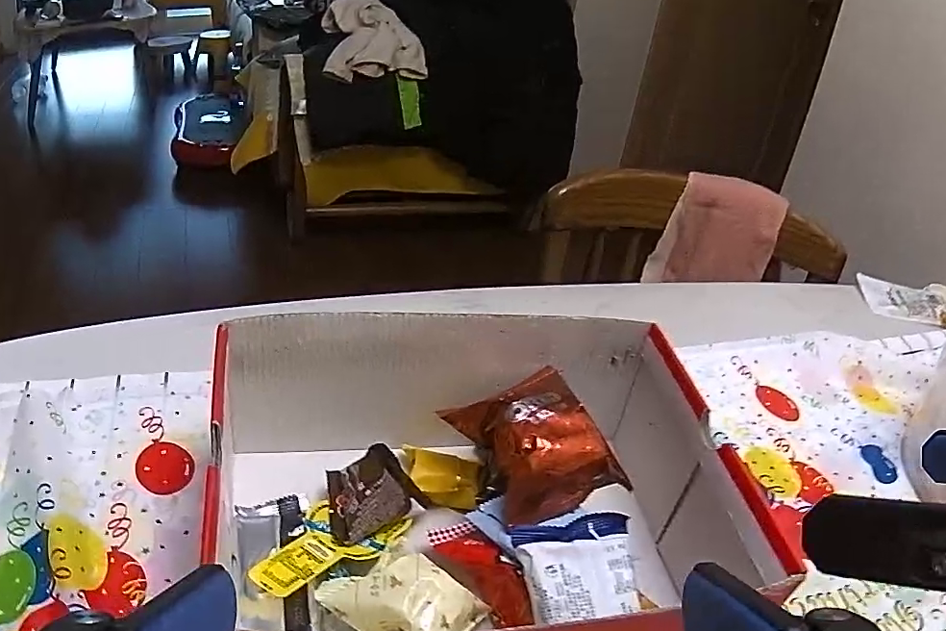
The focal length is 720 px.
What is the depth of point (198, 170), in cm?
245.0
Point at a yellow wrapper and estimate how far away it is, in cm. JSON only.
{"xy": [301, 563], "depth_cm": 37.3}
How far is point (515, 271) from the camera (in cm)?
212.3
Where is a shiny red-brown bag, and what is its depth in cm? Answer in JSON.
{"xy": [546, 447], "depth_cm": 39.3}
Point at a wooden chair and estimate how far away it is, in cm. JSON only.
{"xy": [614, 200], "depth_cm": 89.4}
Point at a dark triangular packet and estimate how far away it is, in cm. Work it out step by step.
Location: (368, 495)
Edges: (330, 519), (405, 472)
Apparent size = sqrt((405 - 330)^2 + (519 - 472)^2) = 89 px
Real size: about 5.3 cm
Distance from the camera = focal length * real size / apparent size = 720 * 5.3 / 89 = 42.9 cm
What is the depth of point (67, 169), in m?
2.38
